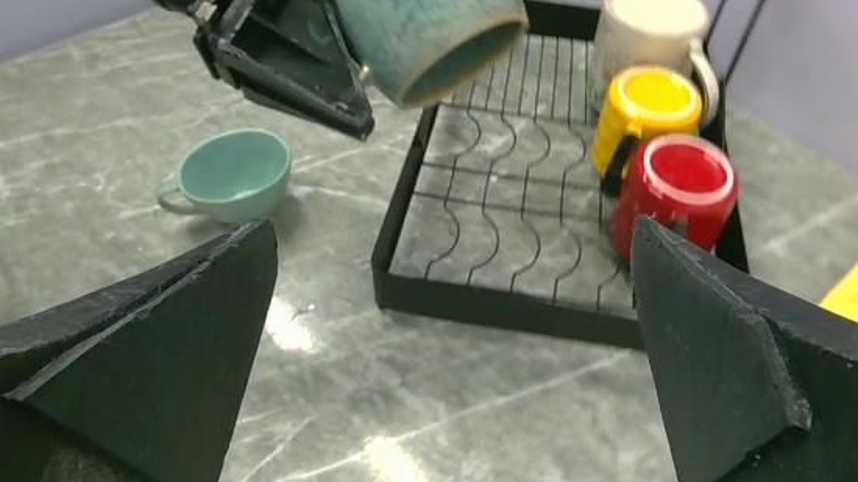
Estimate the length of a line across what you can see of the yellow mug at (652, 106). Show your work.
Actual size ≈ 11.1 cm
Edges: (592, 154), (688, 79)
Size in the image = √((688 - 592)² + (154 - 79)²) = 122 px
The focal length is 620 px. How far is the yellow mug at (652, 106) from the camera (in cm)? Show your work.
Depth = focal length · actual size / size in the image = 620 · 11.1 / 122 = 56.4 cm
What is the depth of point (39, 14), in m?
0.748
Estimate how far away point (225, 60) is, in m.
0.316
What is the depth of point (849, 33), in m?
0.588
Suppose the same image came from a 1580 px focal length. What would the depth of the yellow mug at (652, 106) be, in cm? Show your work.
Depth = focal length · actual size / size in the image = 1580 · 11.1 / 122 = 143.8 cm
